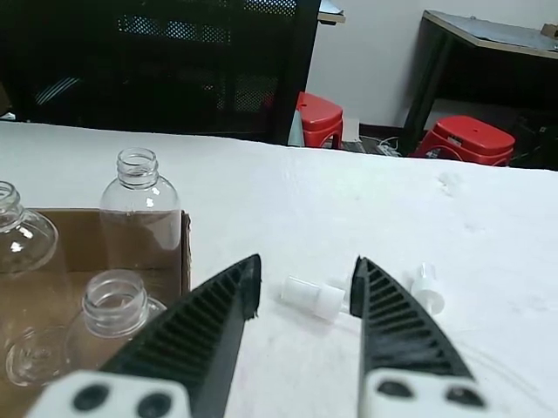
Prompt: Depth to point <412, 109>, please. (in cm) No need to be exact. Answer in JSON.
Response: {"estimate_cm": 206}

Prompt: Find the distance between point <213, 243> and the camera. (in cm) No need to be exact. Answer in JSON.
Response: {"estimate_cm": 35}

Prompt: Depth comparison between point <431, 284> and point <329, 197>: which is farther? Answer in JSON.
Response: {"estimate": "point <329, 197>"}

